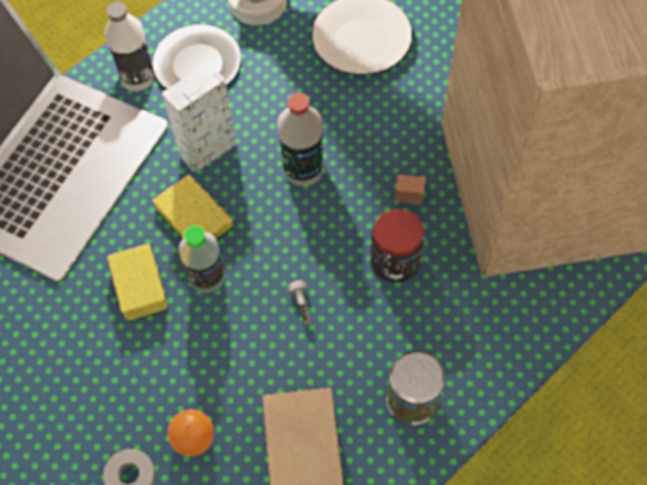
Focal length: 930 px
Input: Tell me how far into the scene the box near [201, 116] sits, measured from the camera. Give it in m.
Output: 1.44 m
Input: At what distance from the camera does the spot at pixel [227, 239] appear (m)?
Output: 1.48 m
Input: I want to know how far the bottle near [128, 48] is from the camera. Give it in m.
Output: 1.53 m
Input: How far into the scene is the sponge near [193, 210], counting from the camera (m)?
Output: 1.48 m
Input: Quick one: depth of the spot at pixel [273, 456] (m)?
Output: 1.24 m
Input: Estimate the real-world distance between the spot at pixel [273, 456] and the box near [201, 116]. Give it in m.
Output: 0.54 m
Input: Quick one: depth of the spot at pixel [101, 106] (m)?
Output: 1.60 m
